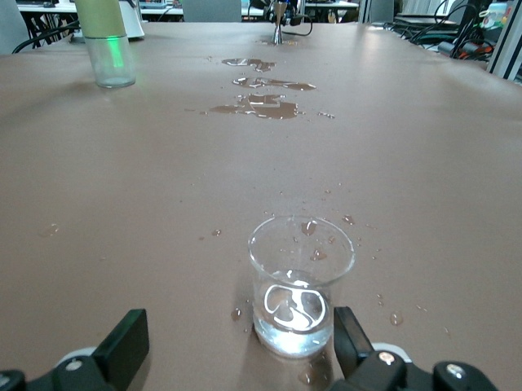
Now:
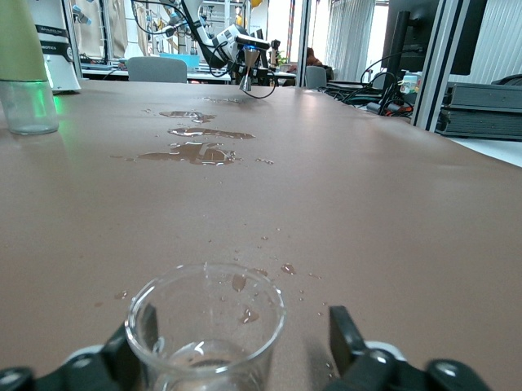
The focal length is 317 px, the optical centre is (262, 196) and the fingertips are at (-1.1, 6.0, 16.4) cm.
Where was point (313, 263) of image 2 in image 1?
[370, 216]
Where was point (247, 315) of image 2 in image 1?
[316, 255]
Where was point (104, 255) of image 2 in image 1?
[198, 200]
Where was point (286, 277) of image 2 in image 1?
[346, 226]
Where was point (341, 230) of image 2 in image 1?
[397, 187]
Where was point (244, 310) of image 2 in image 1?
[314, 251]
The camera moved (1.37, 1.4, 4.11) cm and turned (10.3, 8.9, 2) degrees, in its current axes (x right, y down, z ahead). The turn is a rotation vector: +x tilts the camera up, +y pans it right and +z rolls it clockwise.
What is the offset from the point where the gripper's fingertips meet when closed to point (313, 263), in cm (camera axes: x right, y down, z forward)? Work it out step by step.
In image 1: (370, 216)
Lens distortion: small
Without the rotation = (370, 216) rotated by (-10.3, -8.9, -2) degrees = (321, 270)
Disparity in x = 321 − 313 = 8 px, too small to triangulate
Depth ≈ 23.4 cm
Right of the camera = (x − centre x) × depth / focal length = (313 − 262) × 23.4 / 317 = 3.8 cm
Down from the camera = (y − centre y) × depth / focal length = (263 − 196) × 23.4 / 317 = 4.9 cm
Offset = (right, down, depth) − fingertips = (3.8, 4.9, 23.4) − (-1.1, 6.0, 16.4) = (4.9, -1.1, 7.0) cm
Between the fingers? no
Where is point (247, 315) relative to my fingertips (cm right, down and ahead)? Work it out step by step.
In image 1: (316, 255)
Lens distortion: small
Without the rotation = (316, 255) rotated by (-10.3, -8.9, -2) degrees = (271, 314)
Disparity in x = 271 − 247 = 24 px
Pixels from centre = 271 − 262 = 9 px
Depth = (focal length × move right − pixels from centre × move ahead) / disparity = (317 × 1.37 − 9 × 4.11) / 24 = (434.29 − 36.99) / 24 = 397.3 / 24 = 16.6 cm
Right of the camera = (x − centre x) × depth / focal length = (247 − 262) × 16.6 / 317 = -0.8 cm
Down from the camera = (y − centre y) × depth / focal length = (315 − 196) × 16.6 / 317 = 6.2 cm
Offset = (right, down, depth) − fingertips = (-0.8, 6.2, 16.6) − (-1.1, 6.0, 16.4) = (0.3, 0.2, 0.2) cm
Between the fingers? yes
